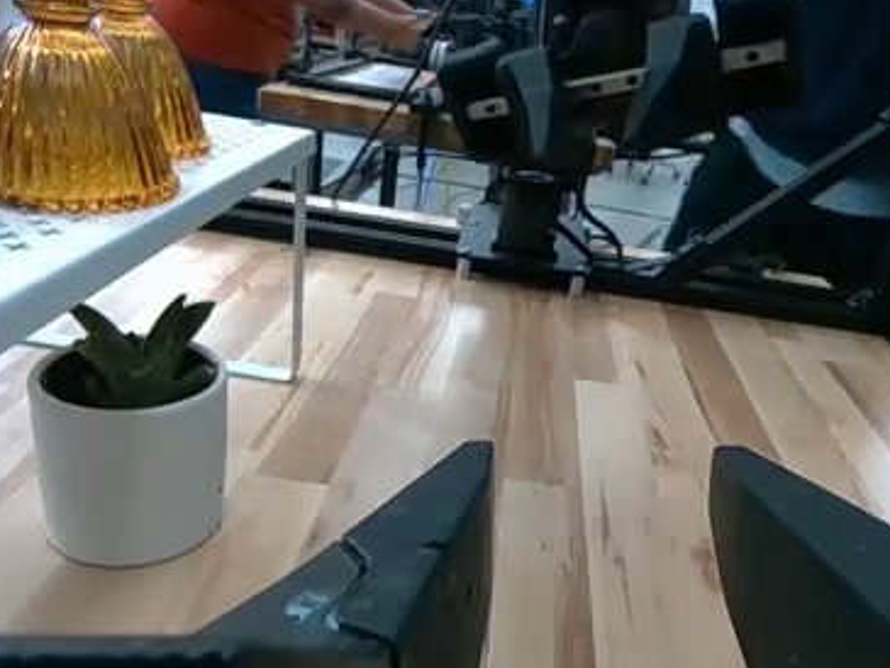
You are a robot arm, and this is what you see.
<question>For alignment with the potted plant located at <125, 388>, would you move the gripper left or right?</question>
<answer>Left, that's it.</answer>
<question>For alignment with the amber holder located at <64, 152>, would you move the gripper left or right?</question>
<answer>Left, that's it.</answer>
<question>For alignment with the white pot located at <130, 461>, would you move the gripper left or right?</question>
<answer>Left, that's it.</answer>
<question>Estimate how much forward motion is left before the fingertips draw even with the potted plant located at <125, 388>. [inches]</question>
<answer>Something like 8.0 in.</answer>
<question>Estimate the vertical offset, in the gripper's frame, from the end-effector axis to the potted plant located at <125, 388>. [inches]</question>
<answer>Go 2.6 in down.</answer>
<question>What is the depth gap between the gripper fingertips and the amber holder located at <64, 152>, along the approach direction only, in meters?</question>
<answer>0.170 m more.</answer>
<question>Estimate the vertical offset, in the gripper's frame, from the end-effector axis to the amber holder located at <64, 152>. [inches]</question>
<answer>The gripper should go 1.2 in up.</answer>
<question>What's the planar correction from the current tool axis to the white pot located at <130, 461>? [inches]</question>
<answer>The gripper should go 6.9 in left and 3.6 in down.</answer>
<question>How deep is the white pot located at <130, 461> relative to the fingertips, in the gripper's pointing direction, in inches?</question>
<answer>About 7.3 in.</answer>
